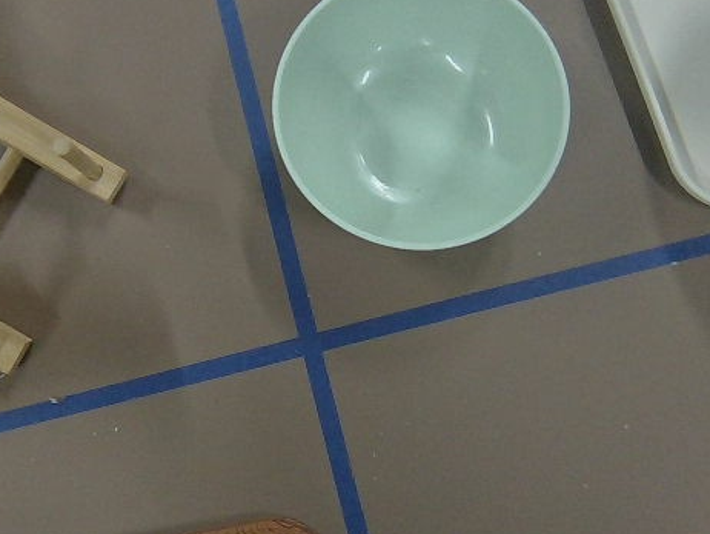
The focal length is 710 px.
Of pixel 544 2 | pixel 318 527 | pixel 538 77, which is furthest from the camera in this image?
pixel 544 2

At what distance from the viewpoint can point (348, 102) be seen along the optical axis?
1.200 ft

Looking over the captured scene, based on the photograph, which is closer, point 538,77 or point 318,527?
point 538,77

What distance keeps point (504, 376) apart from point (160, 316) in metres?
0.181

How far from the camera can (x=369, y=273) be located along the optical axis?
374 mm

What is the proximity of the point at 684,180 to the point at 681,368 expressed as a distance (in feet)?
0.310

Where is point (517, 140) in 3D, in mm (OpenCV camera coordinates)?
(78, -61, 348)

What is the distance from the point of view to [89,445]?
364 millimetres

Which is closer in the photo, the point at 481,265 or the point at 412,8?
the point at 412,8

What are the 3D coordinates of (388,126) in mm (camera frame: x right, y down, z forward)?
(17, -72, 370)

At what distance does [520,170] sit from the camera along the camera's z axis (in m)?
0.338

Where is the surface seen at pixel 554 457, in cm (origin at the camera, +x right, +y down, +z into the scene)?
(9.9, 9.5, 36.3)

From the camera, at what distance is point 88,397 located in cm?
36.7

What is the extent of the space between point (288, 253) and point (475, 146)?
111 millimetres

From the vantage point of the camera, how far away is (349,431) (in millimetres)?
365

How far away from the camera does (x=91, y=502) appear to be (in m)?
0.360

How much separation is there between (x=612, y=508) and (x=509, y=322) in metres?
0.103

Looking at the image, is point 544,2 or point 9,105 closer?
point 9,105

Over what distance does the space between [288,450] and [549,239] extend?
0.173 m

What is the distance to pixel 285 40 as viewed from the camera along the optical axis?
0.392 metres

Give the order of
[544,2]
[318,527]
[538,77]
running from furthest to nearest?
[544,2]
[318,527]
[538,77]

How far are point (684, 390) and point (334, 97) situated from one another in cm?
22.9

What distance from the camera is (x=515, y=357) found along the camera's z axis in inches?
14.53
